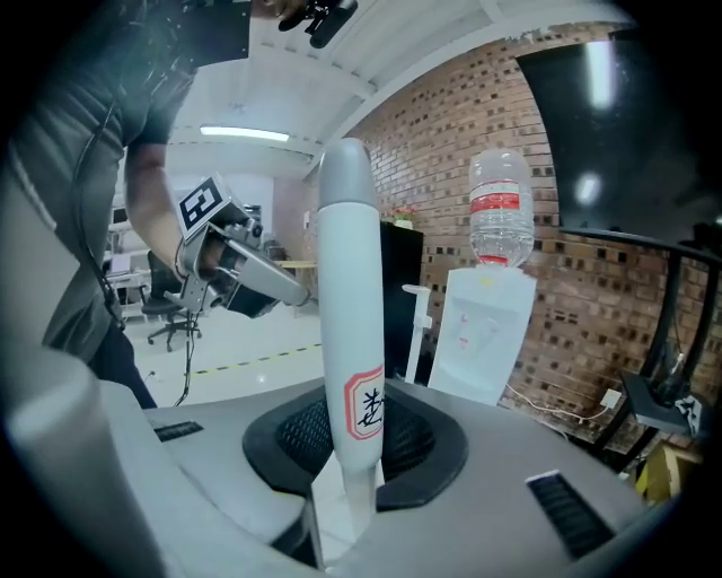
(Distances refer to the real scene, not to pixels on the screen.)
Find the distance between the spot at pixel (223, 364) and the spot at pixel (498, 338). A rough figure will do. around 192cm
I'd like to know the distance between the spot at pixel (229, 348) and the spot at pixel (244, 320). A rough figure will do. around 78cm
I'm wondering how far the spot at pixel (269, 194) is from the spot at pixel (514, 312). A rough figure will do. around 464cm
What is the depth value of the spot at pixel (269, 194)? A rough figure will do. around 349cm
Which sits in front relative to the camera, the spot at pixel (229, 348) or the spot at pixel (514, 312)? the spot at pixel (514, 312)
